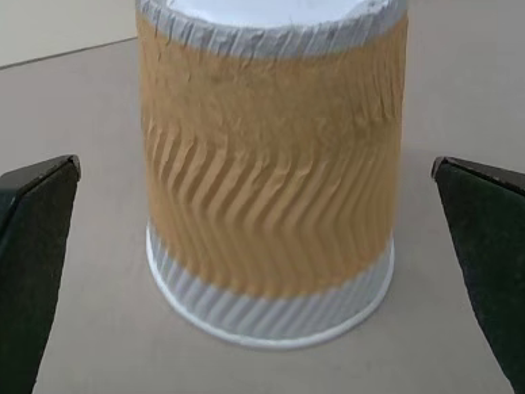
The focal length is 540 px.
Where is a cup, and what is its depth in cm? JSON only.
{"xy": [272, 16], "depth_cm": 9.3}
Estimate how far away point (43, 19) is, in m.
0.258
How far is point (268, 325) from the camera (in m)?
0.129
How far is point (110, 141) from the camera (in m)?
0.190
